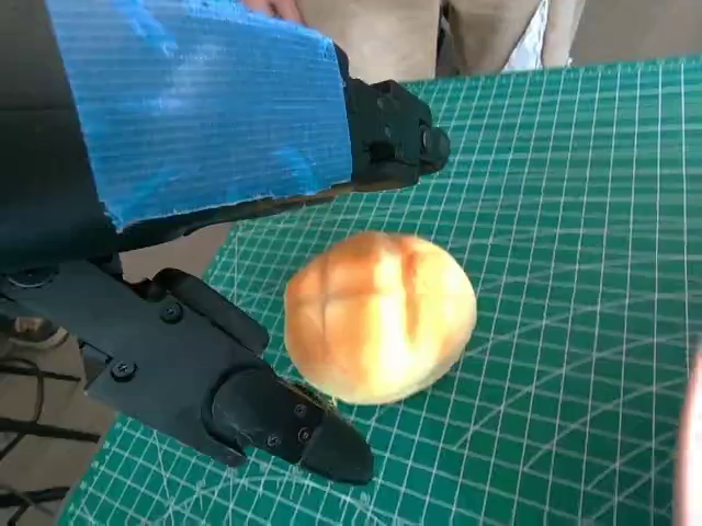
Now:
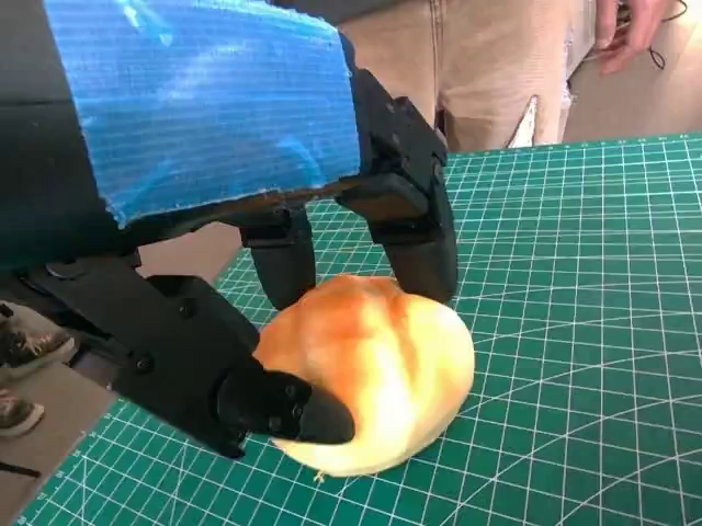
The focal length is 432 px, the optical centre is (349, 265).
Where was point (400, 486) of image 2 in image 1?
[423, 413]
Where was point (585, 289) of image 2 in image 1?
[589, 233]
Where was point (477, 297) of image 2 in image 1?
[488, 240]
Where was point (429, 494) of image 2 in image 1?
[447, 420]
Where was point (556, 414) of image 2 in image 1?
[556, 352]
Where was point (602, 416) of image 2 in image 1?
[595, 354]
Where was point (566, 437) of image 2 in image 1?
[563, 372]
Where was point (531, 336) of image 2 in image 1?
[537, 279]
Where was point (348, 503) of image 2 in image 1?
[378, 428]
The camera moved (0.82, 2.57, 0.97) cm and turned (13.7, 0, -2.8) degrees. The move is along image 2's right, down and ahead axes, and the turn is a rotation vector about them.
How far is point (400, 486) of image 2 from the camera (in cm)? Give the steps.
In image 1: (423, 413)
Lens distortion: small
With the camera's turn undone = (423, 413) rotated by (-13.7, 0, 2.8) degrees = (421, 545)
Shift in y = 545 − 486 = 59 px
Pixels from centre = 545 − 265 = 280 px
Depth = (focal length × move down − pixels from centre × move ahead) ÷ shift = (432 × 2.57 − 280 × 0.97) ÷ 59 = (1110.24 − 271.6) ÷ 59 = 838.64 ÷ 59 = 14.2 cm
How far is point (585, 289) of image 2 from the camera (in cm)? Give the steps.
In image 1: (589, 233)
Lens distortion: small
With the camera's turn undone = (589, 233) rotated by (-13.7, 0, 2.8) degrees = (591, 349)
Shift in y = 349 − 289 = 60 px
Pixels from centre = 349 − 265 = 84 px
Depth = (focal length × move down − pixels from centre × move ahead) ÷ shift = (432 × 2.57 − 84 × 0.97) ÷ 60 = (1110.24 − 81.48) ÷ 60 = 1028.76 ÷ 60 = 17.1 cm
